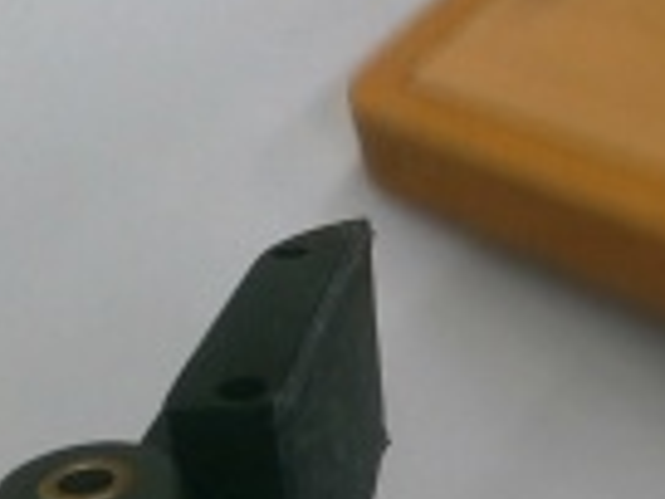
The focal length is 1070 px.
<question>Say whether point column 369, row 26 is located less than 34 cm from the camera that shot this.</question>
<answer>Yes.</answer>
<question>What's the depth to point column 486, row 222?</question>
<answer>18.0 cm.</answer>
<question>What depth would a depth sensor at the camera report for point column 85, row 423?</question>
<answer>16.7 cm.</answer>
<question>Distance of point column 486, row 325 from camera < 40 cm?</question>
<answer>Yes.</answer>
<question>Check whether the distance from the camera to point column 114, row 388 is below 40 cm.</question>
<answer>Yes.</answer>
